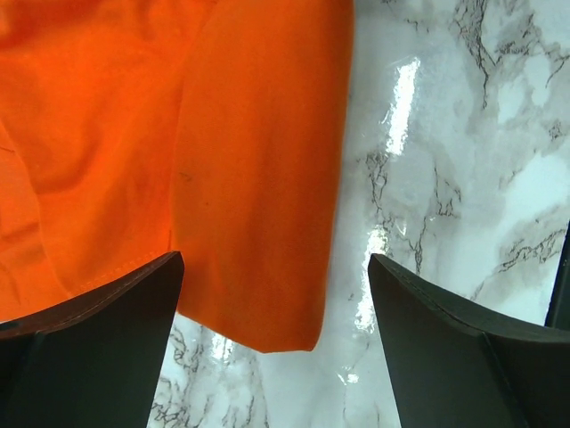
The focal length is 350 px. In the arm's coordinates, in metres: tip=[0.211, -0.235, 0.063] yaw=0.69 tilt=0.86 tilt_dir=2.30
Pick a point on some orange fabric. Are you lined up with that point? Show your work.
Orange fabric: pixel (166, 125)
Going straight down, the gripper lands at: (272, 262)
Error right in the picture ≈ -0.054 m
Error up in the picture ≈ 0.064 m
Picture right, in the arm's axes = (cos(yaw), sin(yaw)) = (cos(0.69), sin(0.69)) = (0.771, 0.637)
Picture up, in the arm's axes = (-sin(yaw), cos(yaw)) = (-0.637, 0.771)
Move = error right * picture right + error up * picture up = -0.054 * (0.771, 0.637) + 0.064 * (-0.637, 0.771) = (-0.082, 0.015) m
New position = tip + move = (0.211, -0.235) + (-0.082, 0.015) = (0.129, -0.220) m
Length of the move = sqrt((-0.082)^2 + 0.015^2) = 0.083 m
Lined up (within 0.02 m)? 0.083 >= 0.02, so no
